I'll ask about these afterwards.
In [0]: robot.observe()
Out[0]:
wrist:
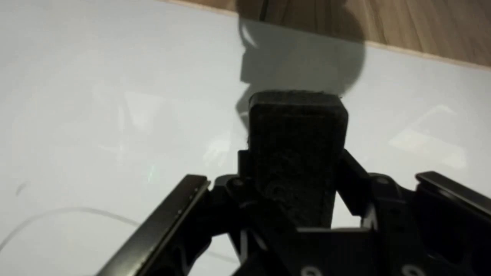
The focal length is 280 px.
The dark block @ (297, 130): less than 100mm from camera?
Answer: no
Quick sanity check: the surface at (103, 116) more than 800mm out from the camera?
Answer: no
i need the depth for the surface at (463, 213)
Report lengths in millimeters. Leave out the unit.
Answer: 104
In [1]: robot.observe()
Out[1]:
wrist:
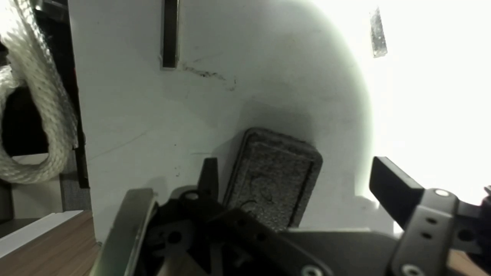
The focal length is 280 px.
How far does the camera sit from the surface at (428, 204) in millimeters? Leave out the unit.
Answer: 109
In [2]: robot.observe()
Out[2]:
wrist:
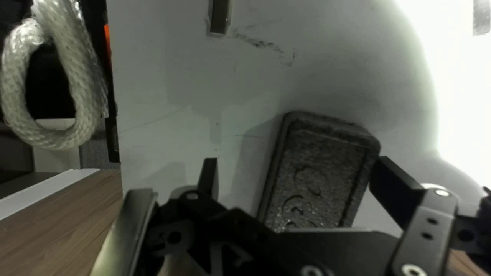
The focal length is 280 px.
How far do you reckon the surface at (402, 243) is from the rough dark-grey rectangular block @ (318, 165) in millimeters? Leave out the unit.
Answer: 88
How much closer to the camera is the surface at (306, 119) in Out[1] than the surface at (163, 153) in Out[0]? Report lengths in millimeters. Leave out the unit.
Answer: 272
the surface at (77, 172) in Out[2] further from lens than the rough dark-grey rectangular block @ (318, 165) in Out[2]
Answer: yes
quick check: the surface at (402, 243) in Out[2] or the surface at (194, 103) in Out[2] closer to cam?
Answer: surface at (402, 243) in Out[2]
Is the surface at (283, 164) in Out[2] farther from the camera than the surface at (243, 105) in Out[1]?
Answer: no
